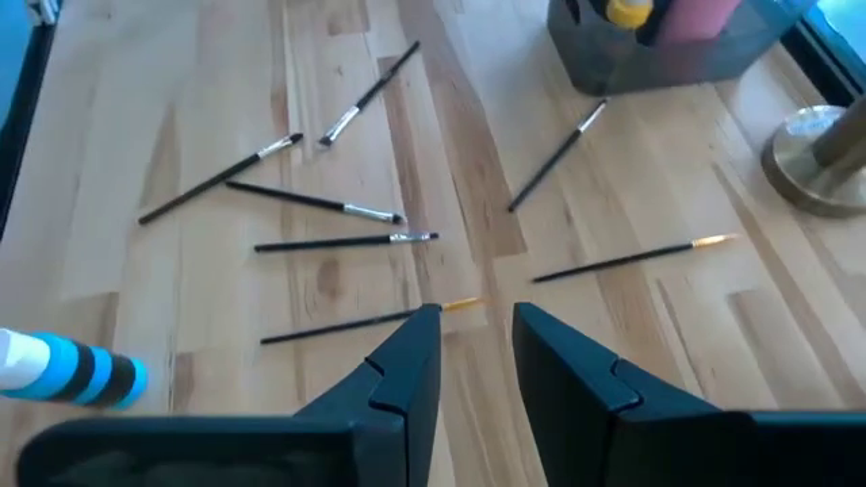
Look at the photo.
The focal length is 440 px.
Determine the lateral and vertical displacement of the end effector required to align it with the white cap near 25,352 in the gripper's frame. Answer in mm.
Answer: 216mm to the left, 69mm down
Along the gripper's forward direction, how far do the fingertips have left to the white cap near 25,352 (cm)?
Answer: 8.5cm
